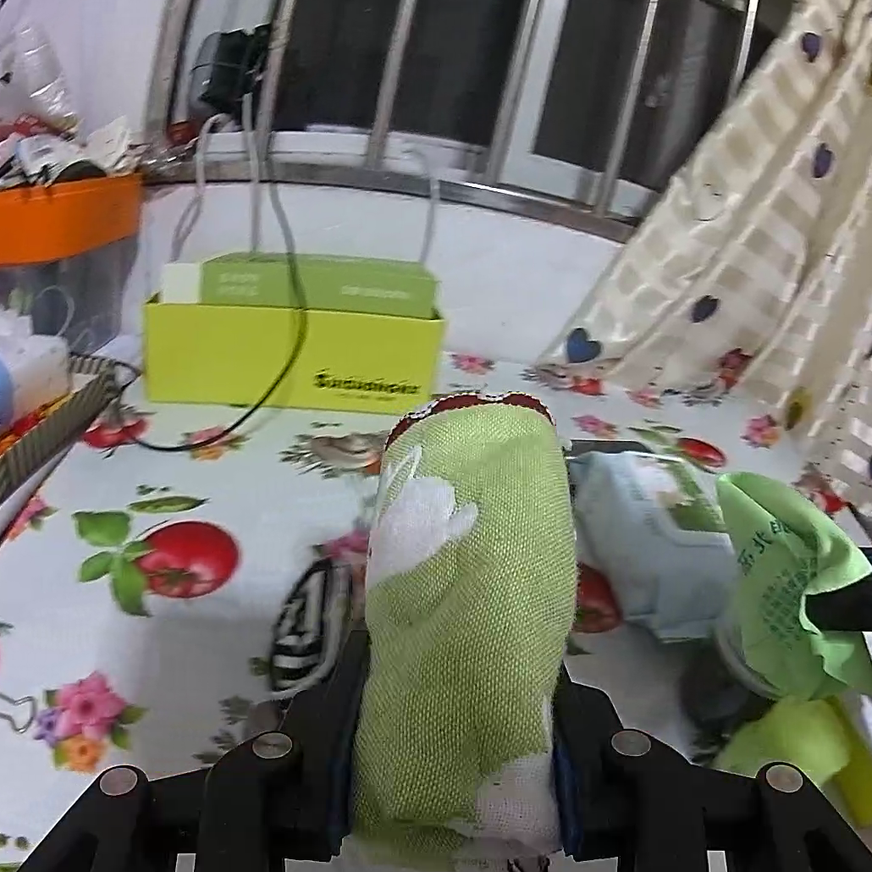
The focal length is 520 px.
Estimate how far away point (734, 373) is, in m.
0.641
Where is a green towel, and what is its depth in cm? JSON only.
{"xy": [473, 527], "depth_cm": 10.3}
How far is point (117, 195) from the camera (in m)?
0.395
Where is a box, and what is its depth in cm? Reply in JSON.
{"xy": [205, 351], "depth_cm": 40.6}
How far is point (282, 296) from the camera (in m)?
0.393
